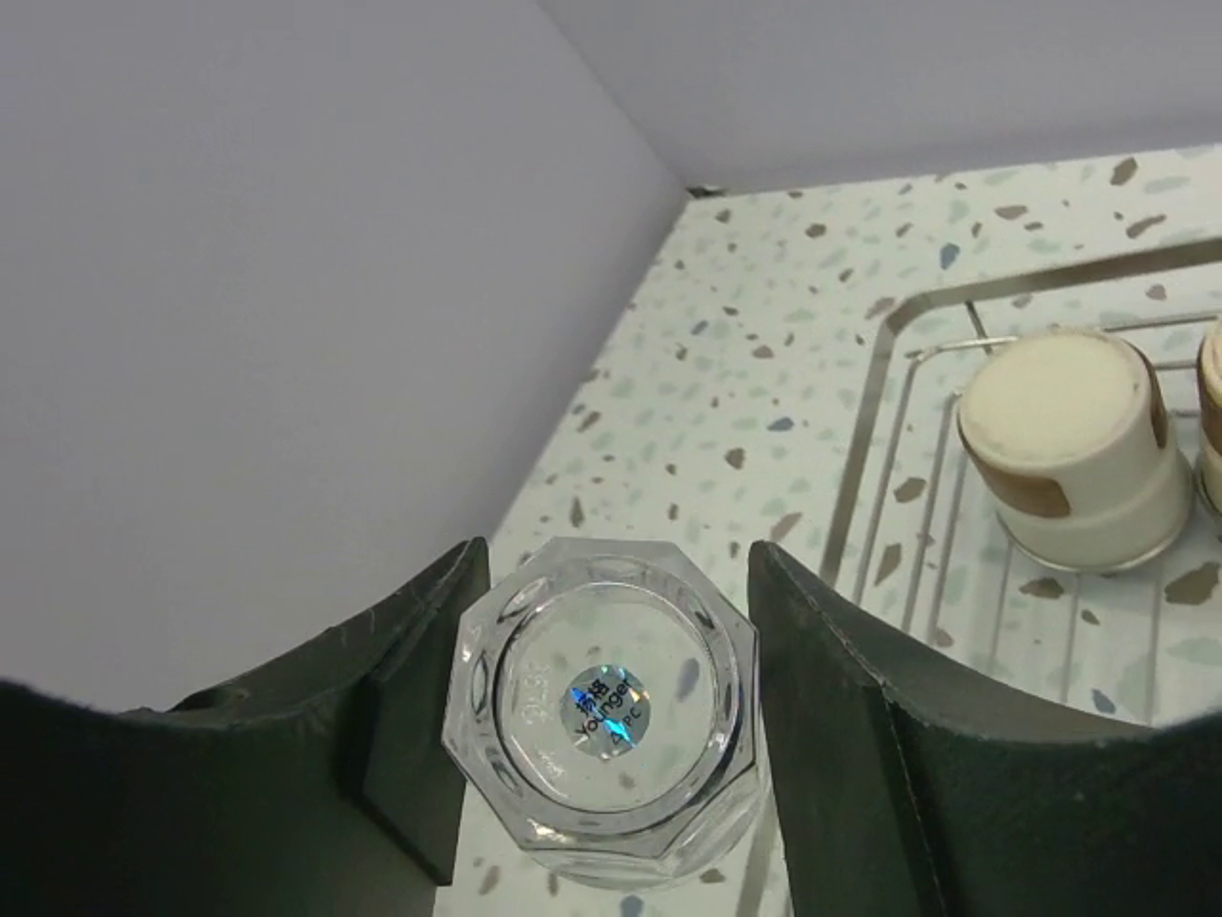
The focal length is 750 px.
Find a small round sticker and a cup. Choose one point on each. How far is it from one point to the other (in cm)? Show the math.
Small round sticker: at (604, 705), depth ≈ 11.4 cm
Cup: at (1066, 430), depth ≈ 26.7 cm
Gap in the image plane ≈ 16.9 cm
Depth gap = 26.7 - 11.4 = 15.3 cm
Distance = √(gap in the image plane² + depth gap²) = √(16.9² + 15.3²) = 22.8 cm
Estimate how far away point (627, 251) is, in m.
0.730
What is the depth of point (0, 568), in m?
0.479
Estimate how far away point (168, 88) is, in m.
0.483
